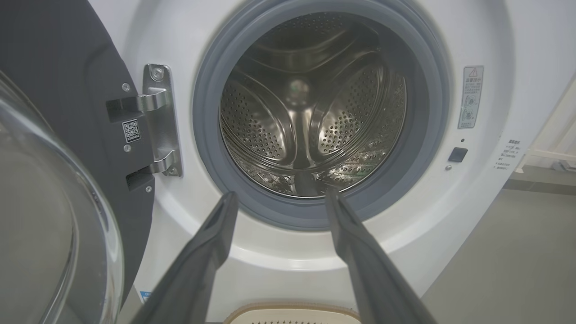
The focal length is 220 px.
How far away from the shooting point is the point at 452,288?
0.58 metres

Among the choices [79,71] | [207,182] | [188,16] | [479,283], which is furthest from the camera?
[479,283]

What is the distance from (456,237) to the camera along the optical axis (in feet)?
1.14

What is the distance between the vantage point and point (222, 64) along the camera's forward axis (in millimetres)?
242

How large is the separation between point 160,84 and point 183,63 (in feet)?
0.11

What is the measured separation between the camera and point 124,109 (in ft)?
0.68

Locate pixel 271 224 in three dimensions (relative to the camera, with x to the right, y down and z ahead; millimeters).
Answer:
(-24, 108, 346)

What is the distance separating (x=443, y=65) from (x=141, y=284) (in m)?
0.55

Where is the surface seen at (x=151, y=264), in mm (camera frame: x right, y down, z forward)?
(-218, 176, 351)

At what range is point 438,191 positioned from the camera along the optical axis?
32.4 cm

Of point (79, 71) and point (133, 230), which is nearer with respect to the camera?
point (79, 71)

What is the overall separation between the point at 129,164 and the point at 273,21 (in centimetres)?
20.0

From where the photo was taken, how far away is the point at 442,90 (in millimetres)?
265

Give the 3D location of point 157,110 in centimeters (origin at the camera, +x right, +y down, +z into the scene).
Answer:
(-14.7, -5.3, 25.1)

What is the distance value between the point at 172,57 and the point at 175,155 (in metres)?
0.12

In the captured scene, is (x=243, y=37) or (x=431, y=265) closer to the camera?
(x=243, y=37)

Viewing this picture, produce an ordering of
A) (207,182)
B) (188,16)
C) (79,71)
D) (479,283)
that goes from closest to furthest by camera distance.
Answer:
1. (79,71)
2. (188,16)
3. (207,182)
4. (479,283)

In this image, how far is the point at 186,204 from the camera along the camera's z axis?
0.33 meters

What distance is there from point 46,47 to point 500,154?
0.47 meters

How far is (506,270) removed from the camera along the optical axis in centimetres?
65.6

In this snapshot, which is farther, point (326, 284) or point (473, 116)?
point (326, 284)

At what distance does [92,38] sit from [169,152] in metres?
0.15

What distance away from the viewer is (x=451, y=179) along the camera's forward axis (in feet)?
1.03
